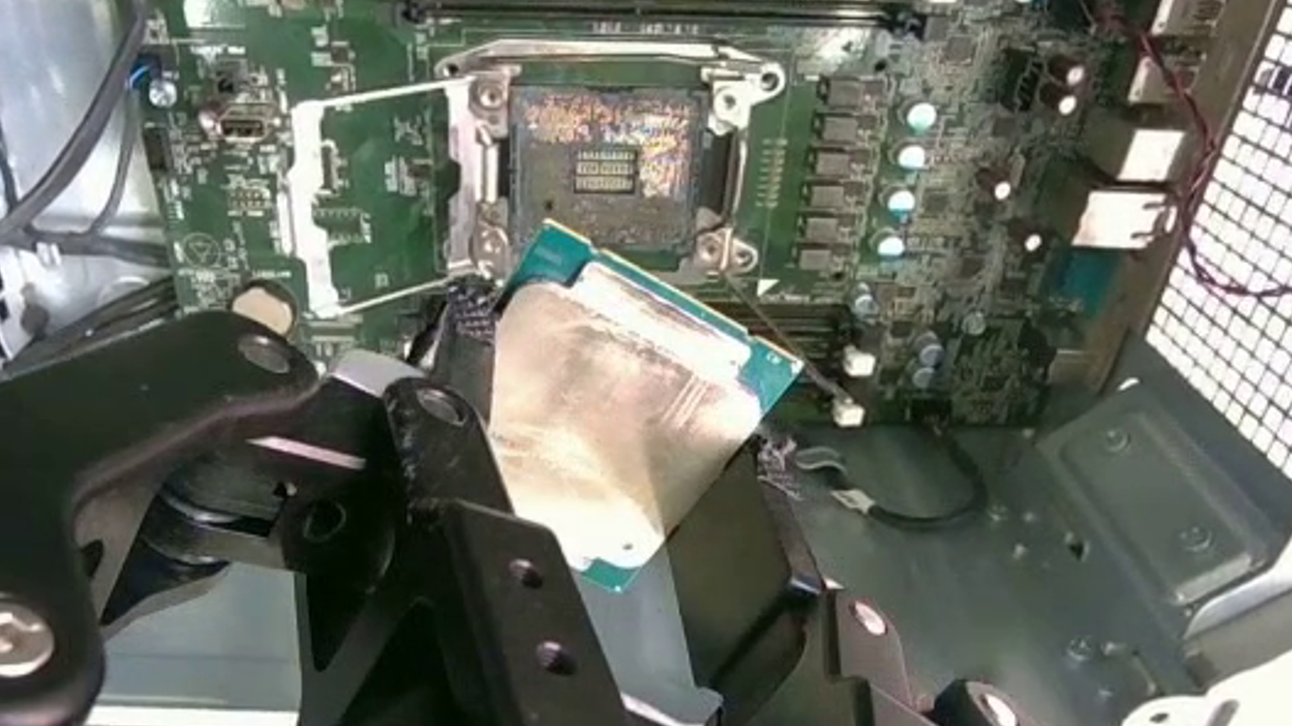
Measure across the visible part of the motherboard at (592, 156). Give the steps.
True size ≈ 30.3 cm
Edges: (148, 156), (1187, 156)
Size in pixels = 1187 - 148 = 1039 px
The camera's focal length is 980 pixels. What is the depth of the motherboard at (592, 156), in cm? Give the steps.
Distance from the camera = focal length · true size / size in pixels = 980 · 30.3 / 1039 = 28.6 cm
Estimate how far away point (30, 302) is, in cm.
35.0
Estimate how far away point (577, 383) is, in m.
0.14
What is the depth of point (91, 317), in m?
0.34
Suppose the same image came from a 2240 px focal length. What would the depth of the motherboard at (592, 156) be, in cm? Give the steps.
Distance from the camera = focal length · true size / size in pixels = 2240 · 30.3 / 1039 = 65.3 cm
